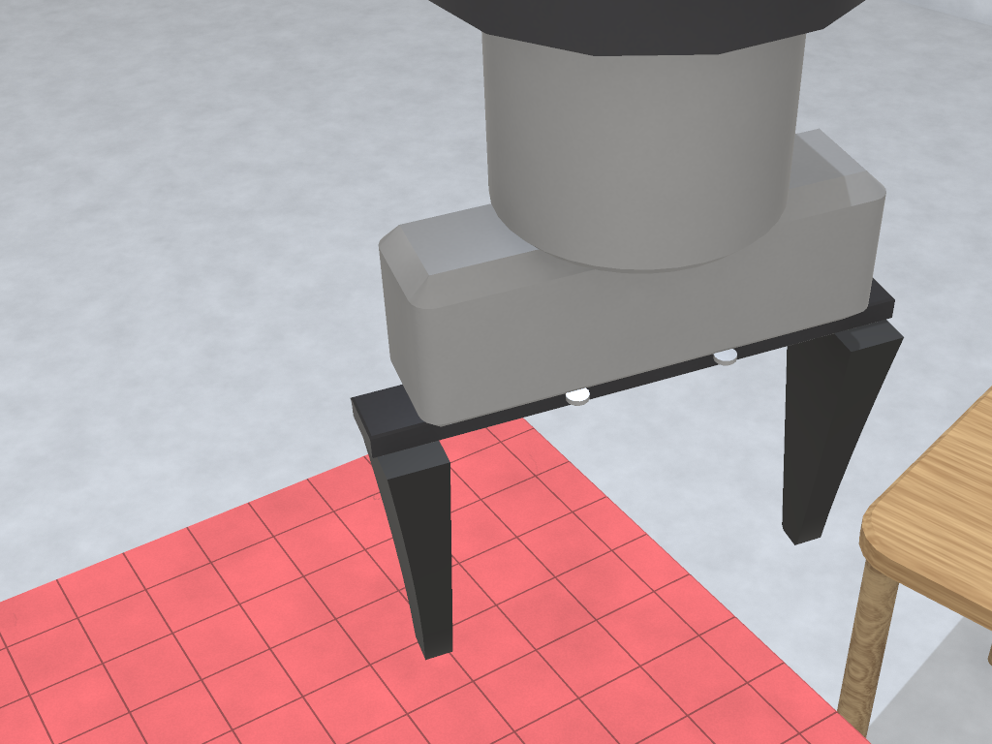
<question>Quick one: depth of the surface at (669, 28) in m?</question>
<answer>That's 0.215 m.</answer>
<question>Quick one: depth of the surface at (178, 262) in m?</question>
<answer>That's 2.287 m.</answer>
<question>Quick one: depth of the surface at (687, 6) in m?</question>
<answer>That's 0.212 m.</answer>
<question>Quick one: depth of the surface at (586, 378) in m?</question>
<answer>That's 0.287 m.</answer>
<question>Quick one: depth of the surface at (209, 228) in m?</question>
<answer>That's 2.372 m.</answer>
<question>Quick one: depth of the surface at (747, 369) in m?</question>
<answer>That's 2.029 m.</answer>
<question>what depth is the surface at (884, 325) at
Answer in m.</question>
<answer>Roughly 0.318 m from the viewpoint.</answer>
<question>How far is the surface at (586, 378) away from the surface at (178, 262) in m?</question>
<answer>About 2.076 m.</answer>
